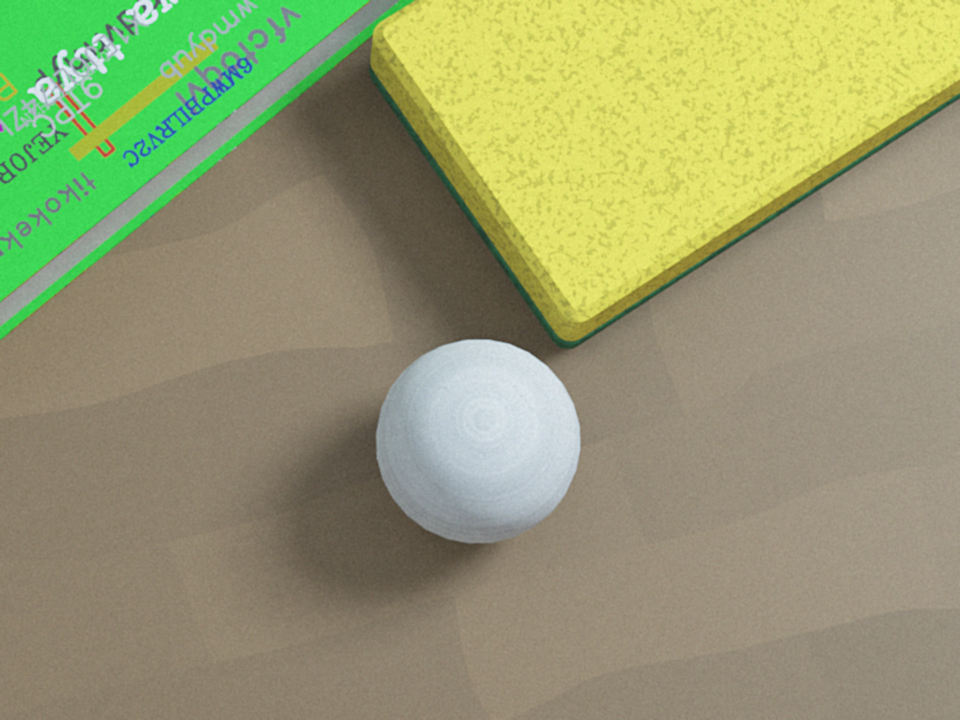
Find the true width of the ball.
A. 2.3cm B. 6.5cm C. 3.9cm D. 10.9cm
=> C
